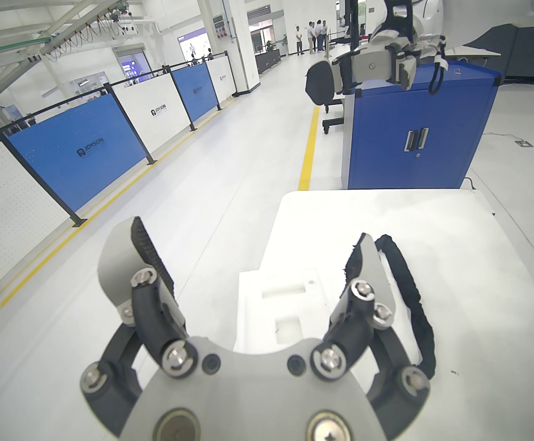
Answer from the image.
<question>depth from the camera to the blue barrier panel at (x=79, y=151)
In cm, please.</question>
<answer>About 229.4 cm.</answer>
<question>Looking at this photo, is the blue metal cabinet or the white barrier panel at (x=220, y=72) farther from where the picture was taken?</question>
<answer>The white barrier panel.</answer>
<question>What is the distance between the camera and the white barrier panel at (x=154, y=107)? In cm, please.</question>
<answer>About 319.5 cm.</answer>
